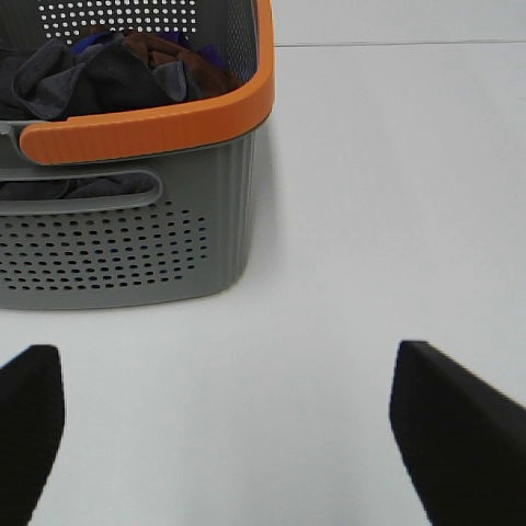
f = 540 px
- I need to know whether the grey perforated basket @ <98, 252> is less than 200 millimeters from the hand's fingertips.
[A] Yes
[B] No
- [B] No
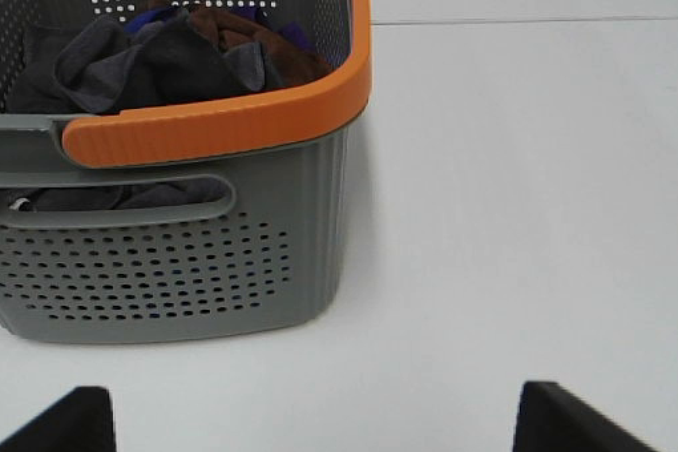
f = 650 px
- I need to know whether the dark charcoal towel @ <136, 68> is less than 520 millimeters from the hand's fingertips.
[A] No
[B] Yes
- [B] Yes
